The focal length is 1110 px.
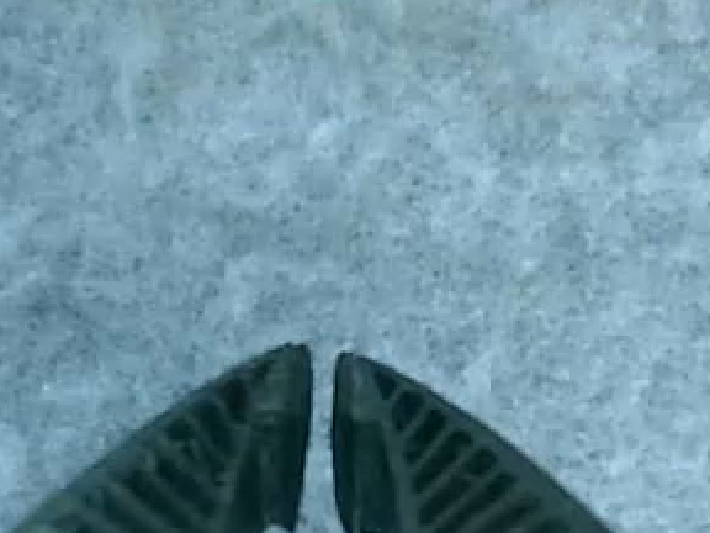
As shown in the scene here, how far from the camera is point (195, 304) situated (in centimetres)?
14.3

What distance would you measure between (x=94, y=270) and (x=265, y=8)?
0.040m

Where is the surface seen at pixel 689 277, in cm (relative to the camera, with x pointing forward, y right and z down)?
(13.6, 4.1, 0.1)

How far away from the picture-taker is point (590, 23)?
139 mm

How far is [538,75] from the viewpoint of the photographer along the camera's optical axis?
0.457 feet

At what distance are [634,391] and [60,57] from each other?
86 mm

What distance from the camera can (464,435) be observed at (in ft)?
0.364

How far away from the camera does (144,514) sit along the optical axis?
0.327 ft

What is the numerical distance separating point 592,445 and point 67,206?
0.073 meters

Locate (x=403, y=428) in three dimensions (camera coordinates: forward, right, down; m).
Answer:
(0.115, 0.005, 0.016)

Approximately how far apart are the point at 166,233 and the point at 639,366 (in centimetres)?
6.2

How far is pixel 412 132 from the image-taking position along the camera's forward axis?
0.141 metres

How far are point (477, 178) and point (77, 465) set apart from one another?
6.2 cm

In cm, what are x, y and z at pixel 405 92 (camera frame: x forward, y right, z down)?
(14.1, 0.6, -2.2)

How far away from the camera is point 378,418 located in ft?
0.368

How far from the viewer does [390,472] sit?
4.19 inches

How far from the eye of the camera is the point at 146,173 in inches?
5.71

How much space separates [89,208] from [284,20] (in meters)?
0.035
